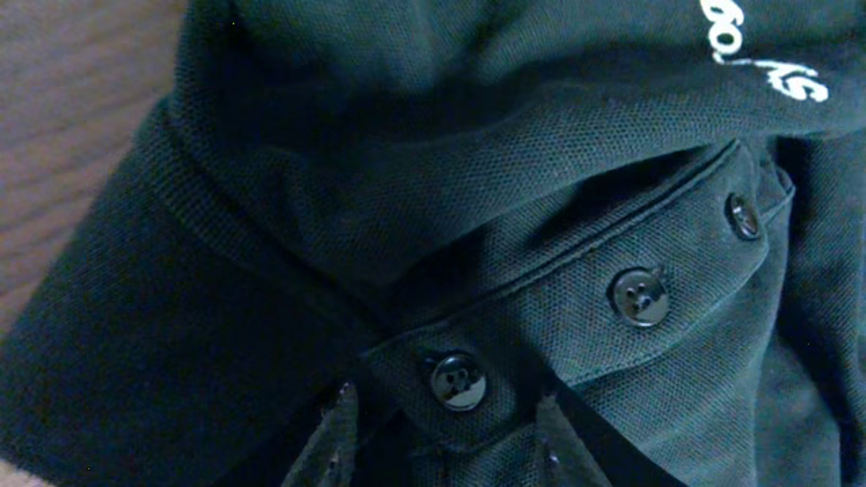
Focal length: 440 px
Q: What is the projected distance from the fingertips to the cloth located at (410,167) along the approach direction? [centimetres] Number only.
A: 0.9
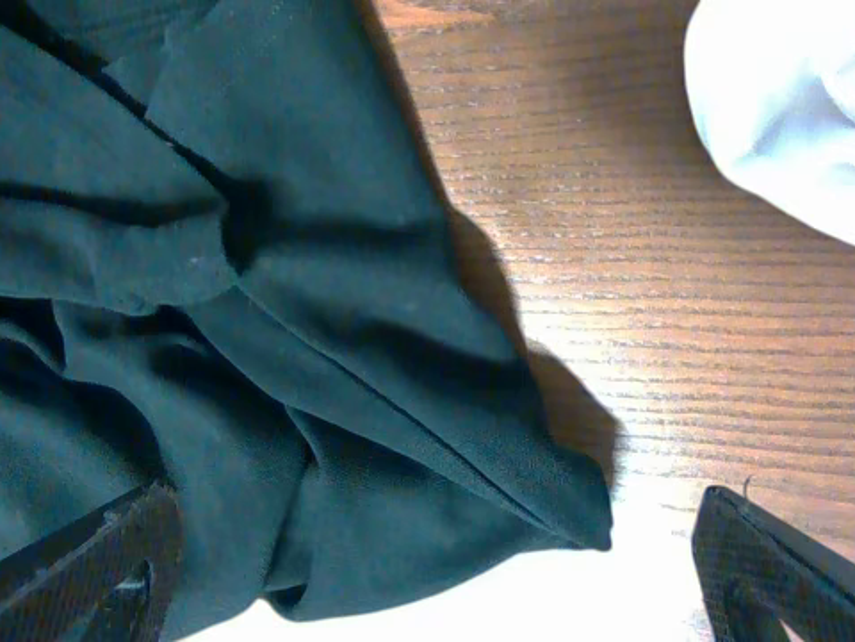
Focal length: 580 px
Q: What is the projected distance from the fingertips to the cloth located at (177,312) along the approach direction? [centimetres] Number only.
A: 12.5
